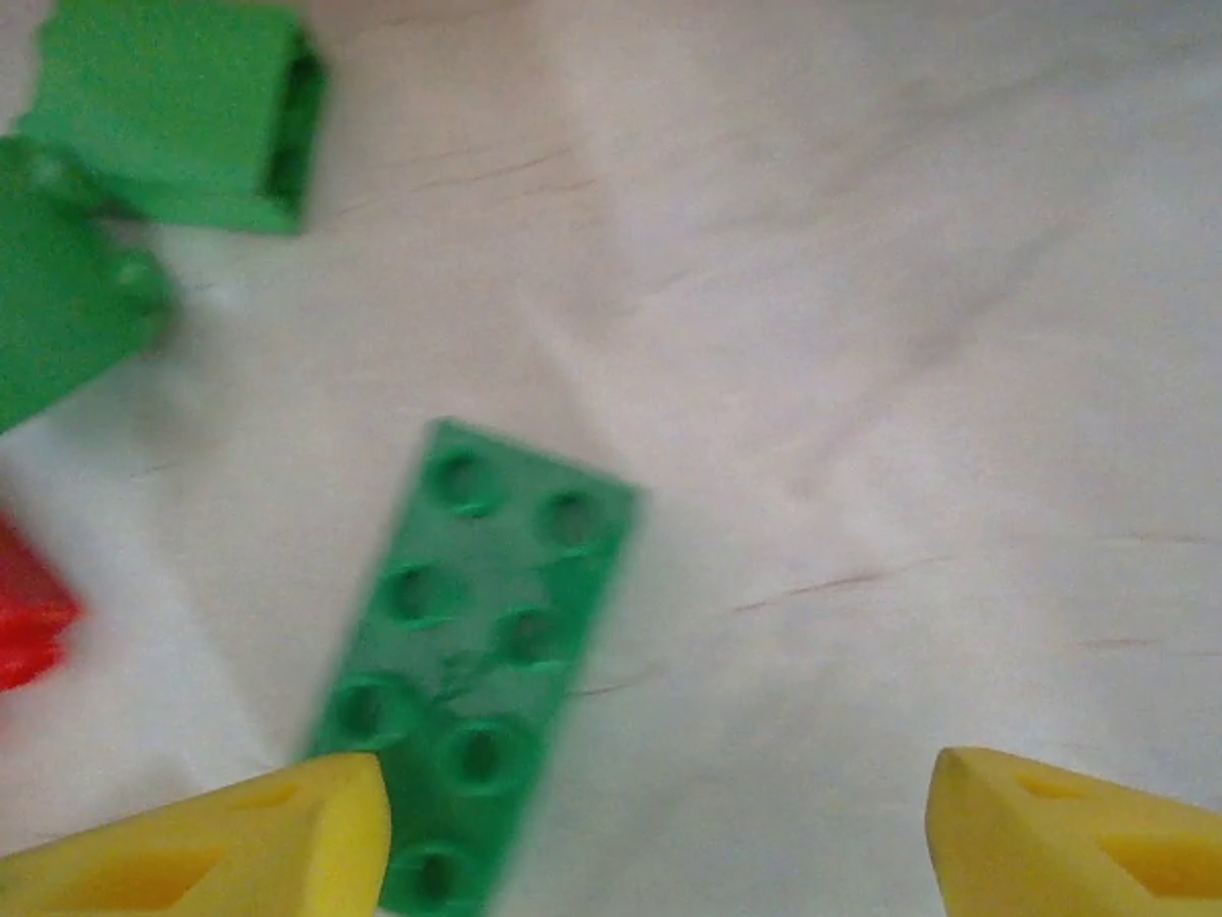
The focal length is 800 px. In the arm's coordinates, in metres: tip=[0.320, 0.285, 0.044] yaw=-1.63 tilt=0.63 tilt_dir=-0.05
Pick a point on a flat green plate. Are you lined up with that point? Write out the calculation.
Flat green plate: pixel (485, 661)
Going straight down, the gripper lands at: (656, 754)
Gap right in the picture ≈ -0.022 m
Gap up in the picture ≈ 0.015 m
Picture right, in the arm's axes = (cos(yaw), sin(yaw)) = (cos(-1.63), sin(-1.63)) = (-0.059, -0.998)
Picture up, in the arm's axes = (-sin(yaw), cos(yaw)) = (0.998, -0.059)
Move = gap right * picture right + gap up * picture up = -0.022 * (-0.059, -0.998) + 0.015 * (0.998, -0.059) = (0.016, 0.021) m
New position = tip + move = (0.320, 0.285) + (0.016, 0.021) = (0.336, 0.306) m
Distance to move = sqrt(0.016^2 + 0.021^2) = 0.026 m
Lined up (within 0.02 m)? 0.026 >= 0.02, so no
